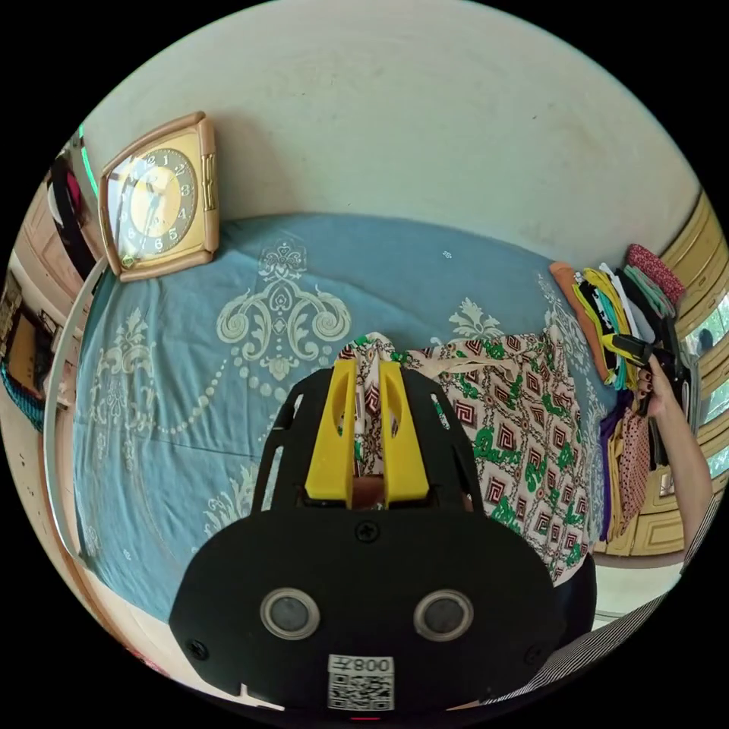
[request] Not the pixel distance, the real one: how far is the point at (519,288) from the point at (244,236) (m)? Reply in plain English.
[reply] I get 0.723 m.
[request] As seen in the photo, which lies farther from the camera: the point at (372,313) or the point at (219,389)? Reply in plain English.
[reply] It would be the point at (372,313).
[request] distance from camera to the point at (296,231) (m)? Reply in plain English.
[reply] Maybe 0.424 m.
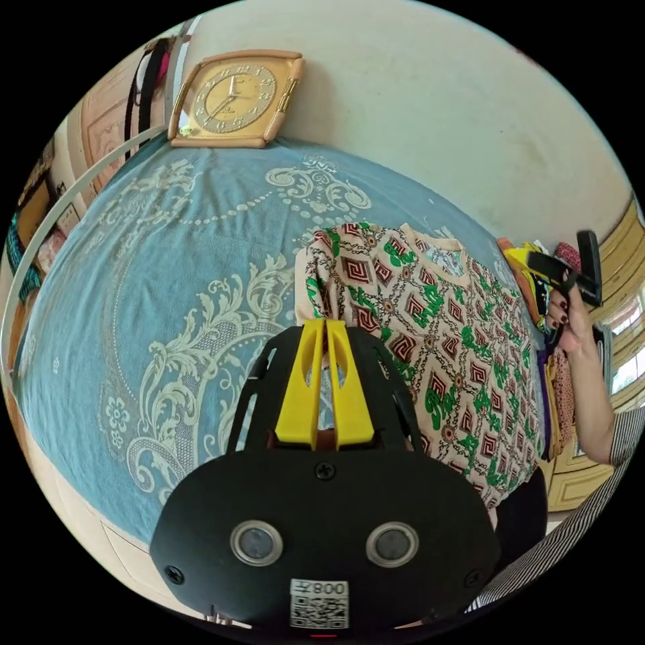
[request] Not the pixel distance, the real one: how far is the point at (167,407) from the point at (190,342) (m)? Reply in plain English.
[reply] I get 0.074 m.
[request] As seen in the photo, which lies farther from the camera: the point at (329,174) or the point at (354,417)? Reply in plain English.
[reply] It would be the point at (329,174).
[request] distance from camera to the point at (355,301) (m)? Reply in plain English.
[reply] Maybe 0.246 m.
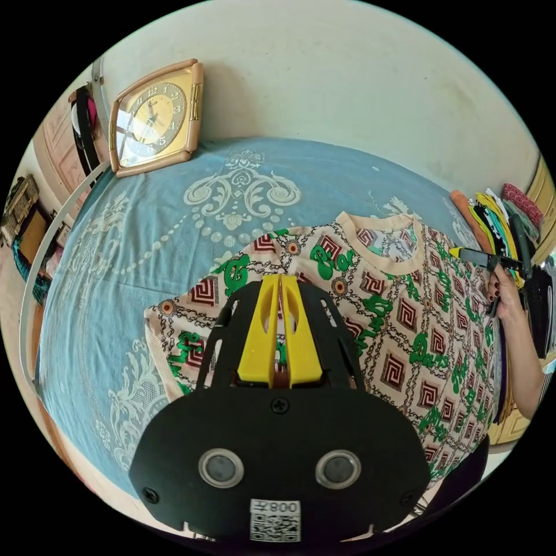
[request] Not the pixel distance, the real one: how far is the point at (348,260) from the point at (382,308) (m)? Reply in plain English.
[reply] I get 0.087 m.
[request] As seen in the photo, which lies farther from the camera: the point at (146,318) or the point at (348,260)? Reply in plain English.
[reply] It would be the point at (348,260).
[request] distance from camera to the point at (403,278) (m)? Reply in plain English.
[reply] Maybe 0.225 m.
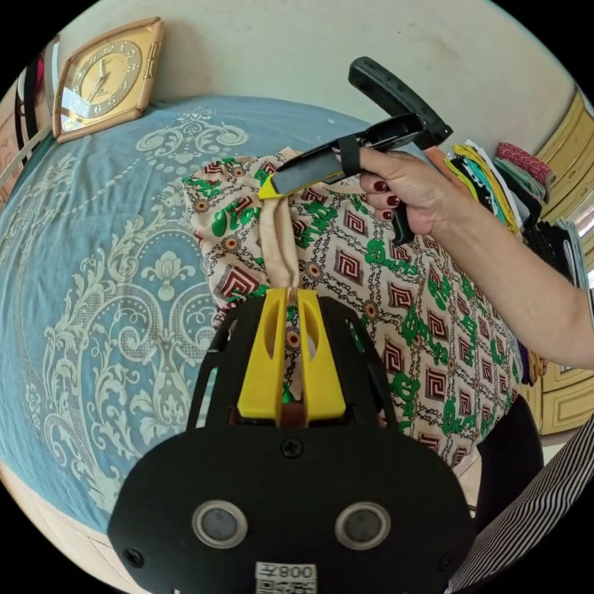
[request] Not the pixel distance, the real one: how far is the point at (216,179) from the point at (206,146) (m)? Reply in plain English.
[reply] I get 0.128 m.
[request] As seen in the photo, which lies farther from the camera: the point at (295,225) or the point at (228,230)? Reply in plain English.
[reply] It would be the point at (295,225).
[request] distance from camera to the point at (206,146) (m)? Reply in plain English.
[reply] Maybe 0.290 m.
